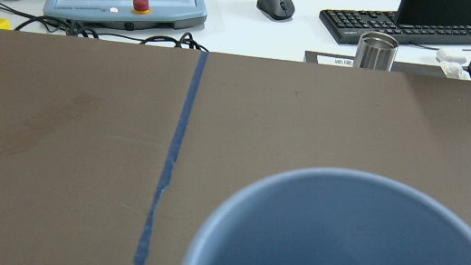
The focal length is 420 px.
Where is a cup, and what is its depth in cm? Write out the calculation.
Location: (378, 47)
Edge pixels: (357, 47), (395, 55)
Span in pixels = √((395 − 357)² + (55 − 47)²) = 39 px
True span ≈ 5.6 cm
Distance = focal length × true span / span in pixels = 420 × 5.6 / 39 = 60.3 cm
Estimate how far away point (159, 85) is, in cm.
48.6
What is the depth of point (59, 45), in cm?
52.4
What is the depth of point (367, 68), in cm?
60.6
